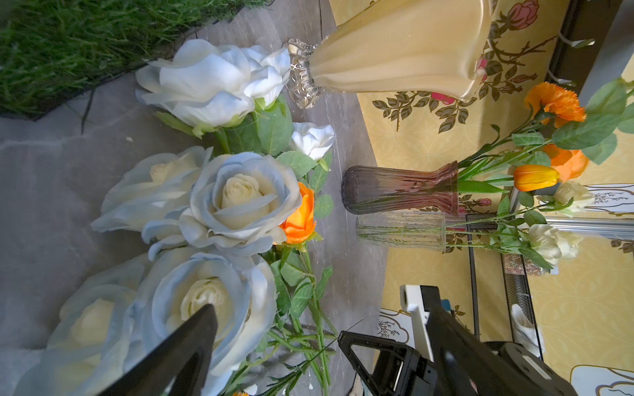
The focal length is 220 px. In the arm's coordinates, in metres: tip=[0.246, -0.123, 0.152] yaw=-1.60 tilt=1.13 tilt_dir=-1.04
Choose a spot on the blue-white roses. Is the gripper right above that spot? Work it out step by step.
Blue-white roses: pixel (240, 202)
Spot straight below the gripper: (215, 287)
Error right in the picture: about 0.021 m
Error up in the picture: about 0.047 m
Picture right, in the arm's axes = (cos(yaw), sin(yaw)) = (cos(-1.60), sin(-1.60)) = (-0.029, -1.000)
Picture up, in the arm's axes = (-sin(yaw), cos(yaw)) = (1.000, -0.029)
Move = error right * picture right + error up * picture up = 0.021 * (-0.029, -1.000) + 0.047 * (1.000, -0.029) = (0.046, -0.022) m
Target = tip + move = (0.246, -0.123) + (0.046, -0.022) = (0.292, -0.145) m
Distance to move = sqrt(0.046^2 + (-0.022)^2) = 0.051 m
Lined up (within 0.02 m)? 0.051 >= 0.02, so no
